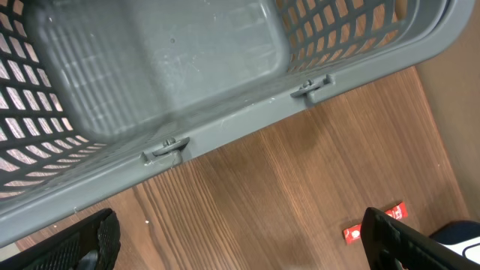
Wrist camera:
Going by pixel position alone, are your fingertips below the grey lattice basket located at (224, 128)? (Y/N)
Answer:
Y
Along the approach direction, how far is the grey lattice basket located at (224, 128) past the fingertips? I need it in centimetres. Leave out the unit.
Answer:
7.4
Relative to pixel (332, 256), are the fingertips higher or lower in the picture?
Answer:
higher
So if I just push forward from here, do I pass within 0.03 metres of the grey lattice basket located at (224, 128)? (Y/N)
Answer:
Y
